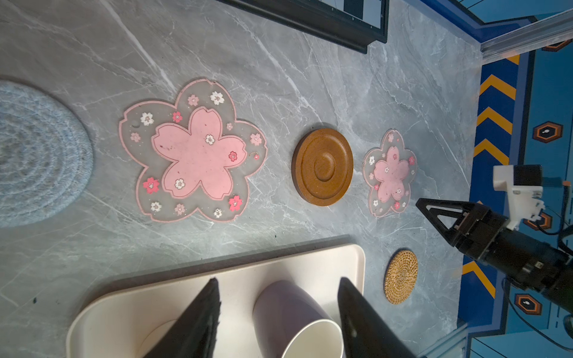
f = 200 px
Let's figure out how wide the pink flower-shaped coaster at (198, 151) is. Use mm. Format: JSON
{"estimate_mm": 138}
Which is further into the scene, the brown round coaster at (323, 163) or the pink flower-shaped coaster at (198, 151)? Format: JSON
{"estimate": "brown round coaster"}
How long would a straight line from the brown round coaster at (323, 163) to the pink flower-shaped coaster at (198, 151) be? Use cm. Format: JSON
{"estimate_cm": 17.7}
